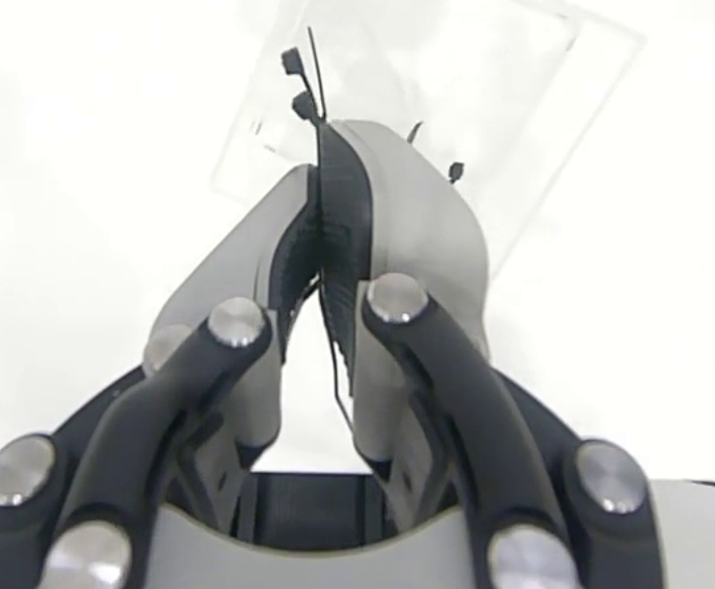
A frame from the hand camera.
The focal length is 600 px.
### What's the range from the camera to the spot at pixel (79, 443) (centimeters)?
8.3 cm.

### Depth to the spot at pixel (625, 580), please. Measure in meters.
0.073 m.

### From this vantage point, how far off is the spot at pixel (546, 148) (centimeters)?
20.4 cm.

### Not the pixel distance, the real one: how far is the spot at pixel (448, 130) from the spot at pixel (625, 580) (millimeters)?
156 mm.

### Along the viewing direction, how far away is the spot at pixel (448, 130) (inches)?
8.0 in.

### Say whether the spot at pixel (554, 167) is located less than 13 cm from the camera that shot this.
No.

